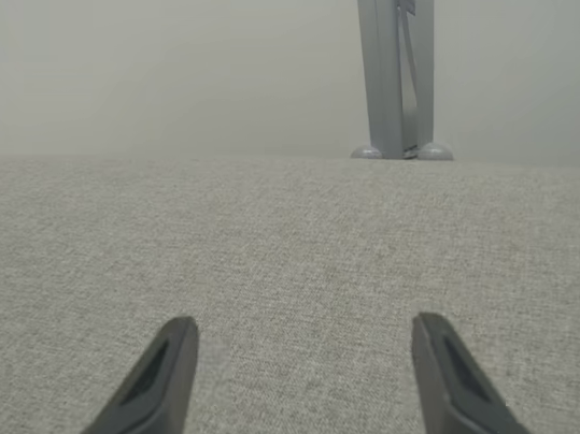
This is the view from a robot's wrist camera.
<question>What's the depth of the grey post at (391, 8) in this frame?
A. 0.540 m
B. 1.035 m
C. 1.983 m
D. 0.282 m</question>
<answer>A</answer>
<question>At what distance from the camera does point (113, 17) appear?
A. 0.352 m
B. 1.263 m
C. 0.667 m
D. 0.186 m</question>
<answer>C</answer>
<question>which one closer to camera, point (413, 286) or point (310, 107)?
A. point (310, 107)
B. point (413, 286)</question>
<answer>B</answer>
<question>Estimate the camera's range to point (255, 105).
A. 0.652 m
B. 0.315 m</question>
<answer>A</answer>
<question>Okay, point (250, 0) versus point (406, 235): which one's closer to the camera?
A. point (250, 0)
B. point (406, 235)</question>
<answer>B</answer>
